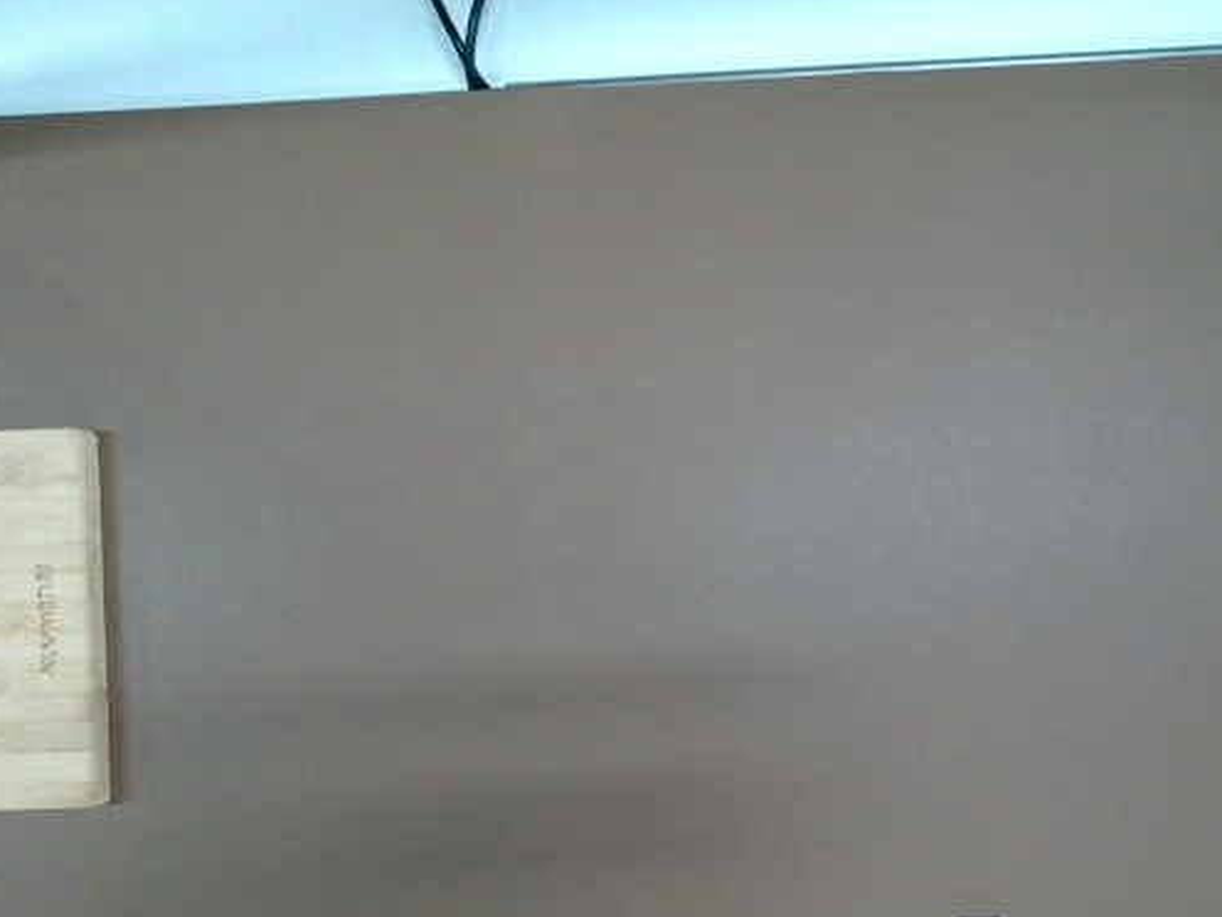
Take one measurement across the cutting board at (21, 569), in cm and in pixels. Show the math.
Actual size ≈ 23.5 cm
Opposite edges: (17, 433), (28, 807)
Size in the image = sqrt((28 - 17)^2 + (807 - 433)^2) = 374 px
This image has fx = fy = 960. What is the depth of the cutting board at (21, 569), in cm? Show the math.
Distance = focal length * actual size / size in the image = 960 * 23.5 / 374 = 60.3 cm
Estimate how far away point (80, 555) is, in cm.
59.1
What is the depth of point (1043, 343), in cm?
59.1
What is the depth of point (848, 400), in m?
0.594
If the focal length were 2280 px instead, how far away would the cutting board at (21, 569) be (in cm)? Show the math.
Distance = focal length * actual size / size in the image = 2280 * 23.5 / 374 = 143.3 cm
